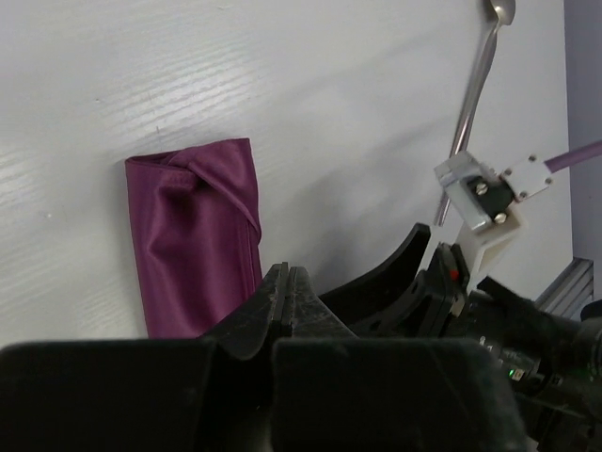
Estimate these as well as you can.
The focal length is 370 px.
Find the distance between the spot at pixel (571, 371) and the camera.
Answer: 7.2 in.
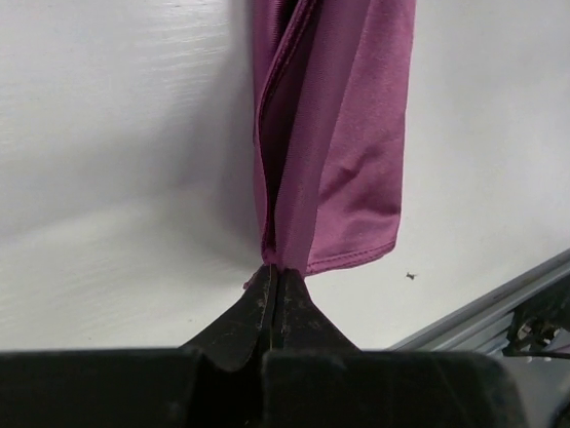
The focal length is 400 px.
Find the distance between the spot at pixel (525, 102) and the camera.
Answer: 11.6 in.
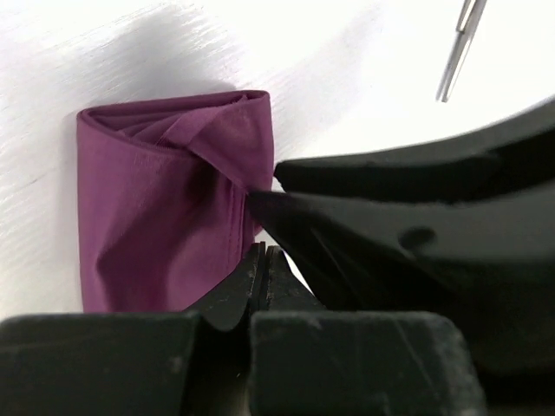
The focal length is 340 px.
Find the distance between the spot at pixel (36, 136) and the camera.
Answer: 4.7 in.
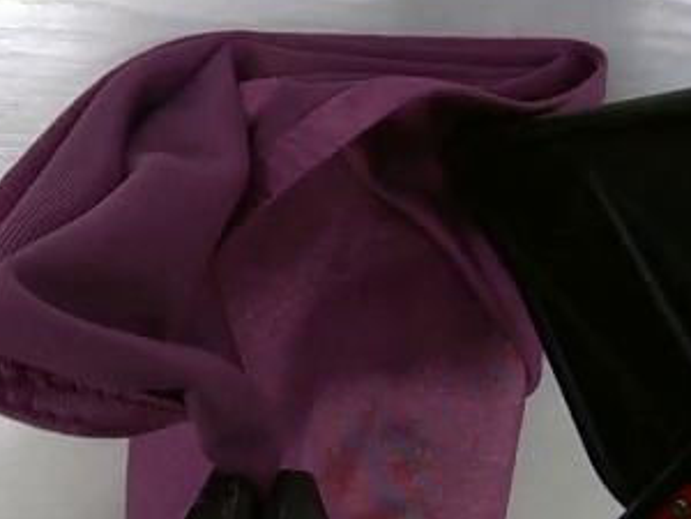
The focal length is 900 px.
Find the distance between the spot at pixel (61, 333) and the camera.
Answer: 4.7 in.
